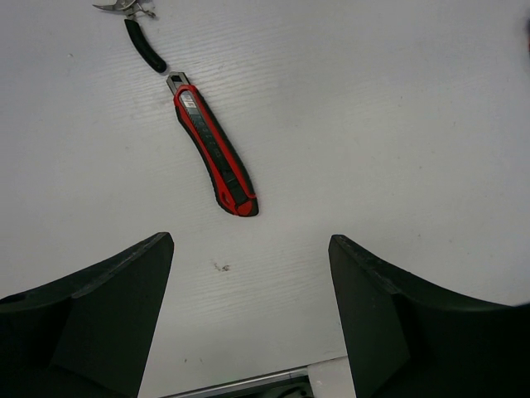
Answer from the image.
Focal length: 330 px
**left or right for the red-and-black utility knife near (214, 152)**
left

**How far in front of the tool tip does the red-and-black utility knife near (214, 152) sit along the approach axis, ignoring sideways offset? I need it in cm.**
16 centimetres

